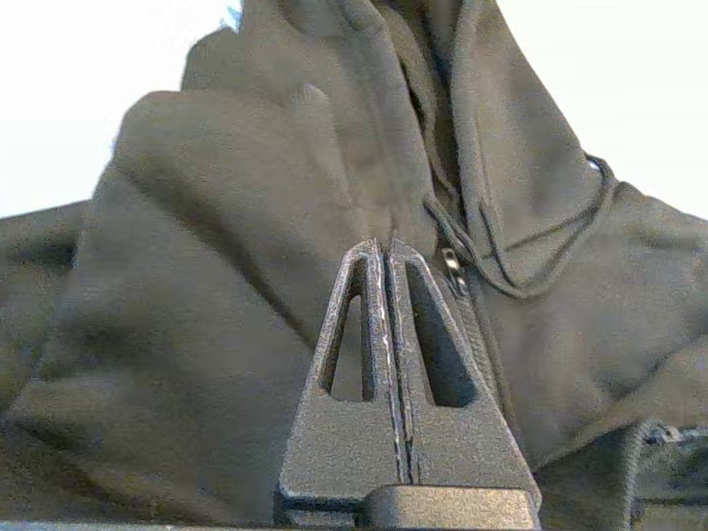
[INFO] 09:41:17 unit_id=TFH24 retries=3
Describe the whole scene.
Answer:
A dark hooded garment with a drawstring and a zip fills most of the view against a bright white background. A black gripper with two fingers, each with a cut-out, reaches in from the bottom with its fingers together.
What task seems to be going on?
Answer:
A gripper seems to be handling or getting ready to handle a dark hooded garment.
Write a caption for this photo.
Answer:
A black gripper with closed fingers in front of a dark hoodie on a white surface.
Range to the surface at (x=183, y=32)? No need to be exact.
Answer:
27 centimetres
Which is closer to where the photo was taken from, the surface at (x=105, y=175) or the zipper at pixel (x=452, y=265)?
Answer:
the surface at (x=105, y=175)
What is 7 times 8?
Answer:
56
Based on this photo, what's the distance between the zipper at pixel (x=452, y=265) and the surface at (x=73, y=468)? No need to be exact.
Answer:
19 centimetres
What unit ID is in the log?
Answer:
TFH24
